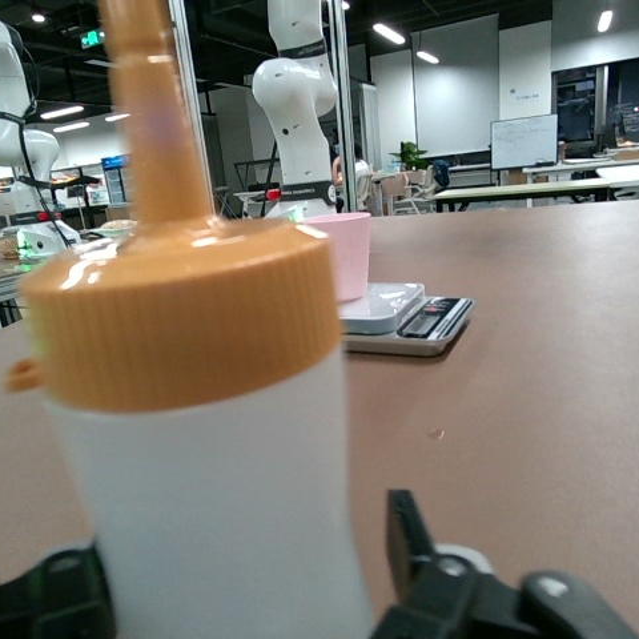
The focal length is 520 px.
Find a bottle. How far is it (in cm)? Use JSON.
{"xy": [188, 365], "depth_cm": 8.3}
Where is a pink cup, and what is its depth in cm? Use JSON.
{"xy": [348, 229], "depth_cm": 50.3}
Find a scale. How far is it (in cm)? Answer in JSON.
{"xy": [397, 320], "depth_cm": 48.3}
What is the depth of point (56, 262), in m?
0.092
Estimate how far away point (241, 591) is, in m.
0.099
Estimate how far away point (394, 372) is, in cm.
43.7
